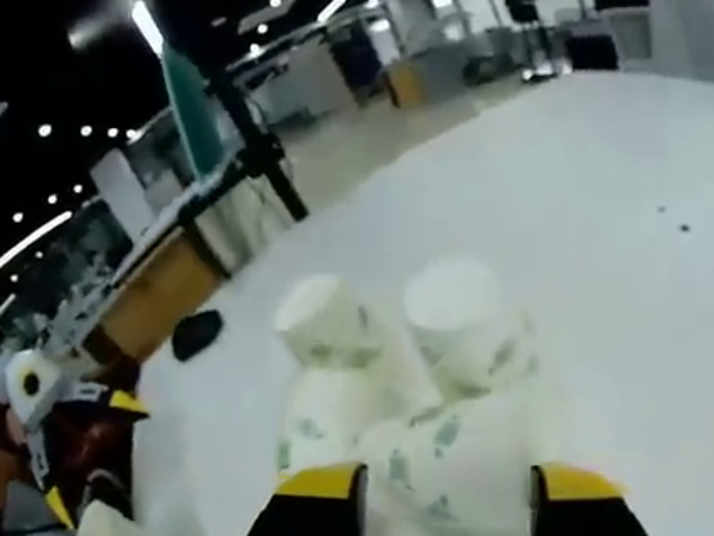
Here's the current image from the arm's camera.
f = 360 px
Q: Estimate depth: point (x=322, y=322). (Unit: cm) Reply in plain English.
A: Somewhere near 20.6 centimetres.
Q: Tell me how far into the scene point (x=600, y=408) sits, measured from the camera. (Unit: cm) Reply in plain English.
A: 14.7 centimetres, roughly.
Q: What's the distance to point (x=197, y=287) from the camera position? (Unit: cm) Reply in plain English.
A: The camera is 177.7 centimetres from point (x=197, y=287).
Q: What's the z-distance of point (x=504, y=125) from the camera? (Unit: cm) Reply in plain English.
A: The depth is 56.2 centimetres.
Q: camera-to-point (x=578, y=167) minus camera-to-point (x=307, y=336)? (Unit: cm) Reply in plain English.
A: The gap is 13.9 centimetres.
